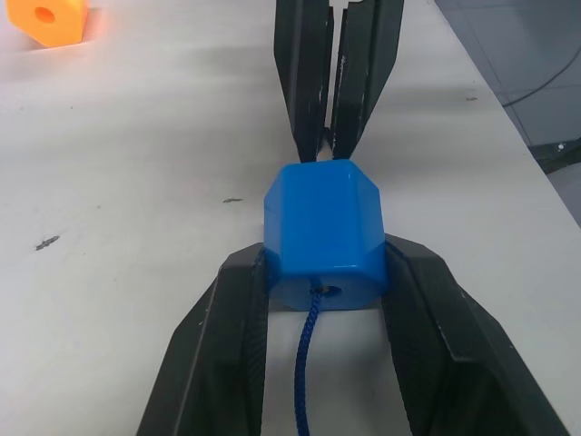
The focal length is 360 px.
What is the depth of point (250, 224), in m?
0.11
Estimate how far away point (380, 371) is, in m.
0.09
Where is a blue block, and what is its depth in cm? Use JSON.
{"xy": [323, 222], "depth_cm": 8.2}
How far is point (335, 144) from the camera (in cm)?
10.7
